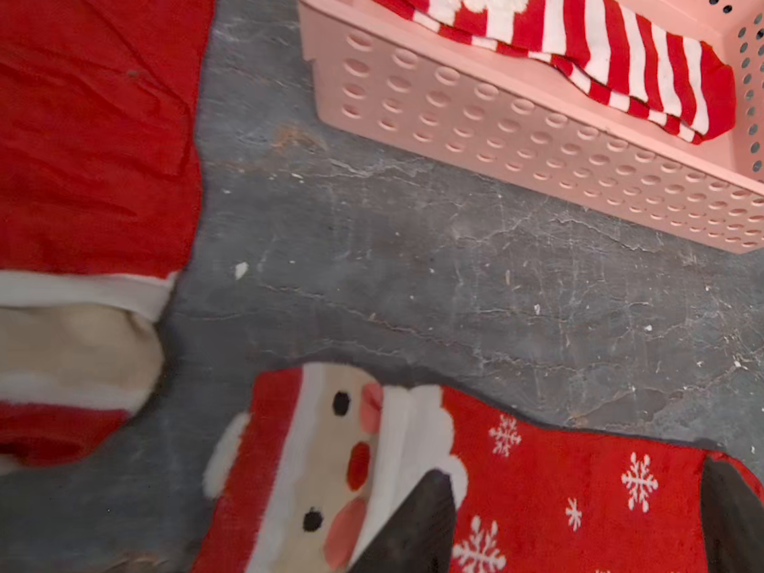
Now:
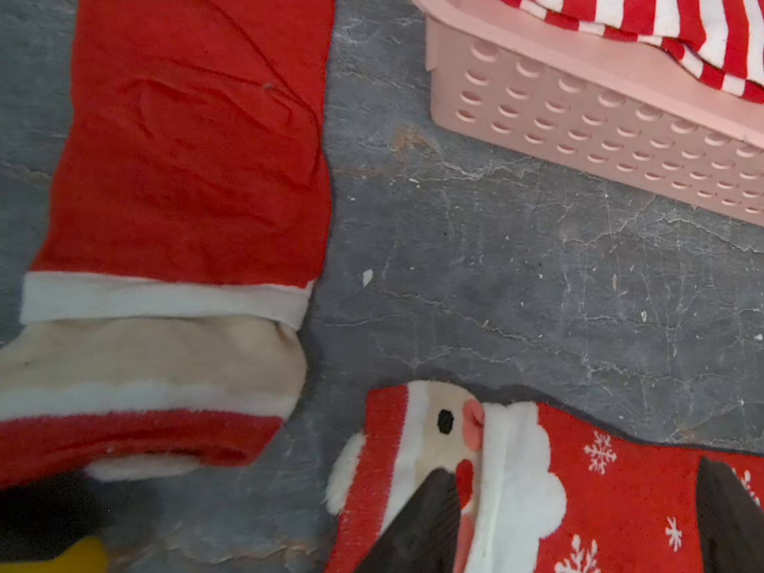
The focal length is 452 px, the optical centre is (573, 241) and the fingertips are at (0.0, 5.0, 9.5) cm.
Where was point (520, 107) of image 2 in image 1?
[404, 101]
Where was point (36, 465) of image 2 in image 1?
out of view
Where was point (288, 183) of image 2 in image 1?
[151, 172]
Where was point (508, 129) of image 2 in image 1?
[395, 126]
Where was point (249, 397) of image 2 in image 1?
[88, 389]
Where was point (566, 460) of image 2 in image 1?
[470, 442]
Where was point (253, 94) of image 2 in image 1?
[114, 81]
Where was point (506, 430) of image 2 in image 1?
[406, 413]
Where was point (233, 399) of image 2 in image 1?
[67, 390]
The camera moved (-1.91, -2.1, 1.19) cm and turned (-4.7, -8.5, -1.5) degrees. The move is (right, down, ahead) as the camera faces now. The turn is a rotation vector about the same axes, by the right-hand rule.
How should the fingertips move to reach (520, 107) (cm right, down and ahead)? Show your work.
Same point in image 1: (404, 101)
Lens distortion: small
With the camera's turn undone = (404, 101) rotated by (4.7, 8.5, 1.5) degrees = (477, 63)
Disparity in y = 63 - 107 = -44 px
Pixels from centre = 63 - 241 = -178 px
Depth = (focal length * move down - pixels from centre * move ahead) / disparity = (452 * (-2.1) - (-178) * 1.19) / (-44) = (-949.2 - (-211.82)) / (-44) = -737.38 / (-44) = 16.8 cm
Right of the camera ≈ -2.0 cm
Down from the camera ≈ -4.7 cm
Offset = (right, down, depth) - fingertips = (-2.0, -4.7, 16.8) - (0.0, 5.0, 9.5) = (-2.0, -9.7, 7.3) cm
Between the fingers? no
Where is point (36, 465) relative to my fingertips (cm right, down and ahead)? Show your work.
Same point in image 1: out of view, so can't triangulate
Estimated depth ≈ 11.7 cm
Right of the camera ≈ -13.9 cm
Down from the camera ≈ 5.4 cm
Offset = (right, down, depth) - fingertips = (-13.9, 5.4, 11.7) - (0.0, 5.0, 9.5) = (-13.9, 0.4, 2.2) cm
Between the fingers? no
